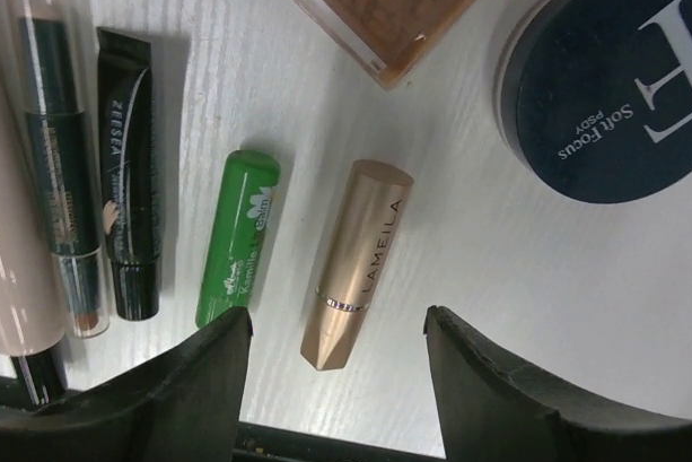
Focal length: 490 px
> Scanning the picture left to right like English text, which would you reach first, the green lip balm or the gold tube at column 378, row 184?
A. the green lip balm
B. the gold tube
A. the green lip balm
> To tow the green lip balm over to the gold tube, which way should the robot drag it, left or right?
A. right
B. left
A. right
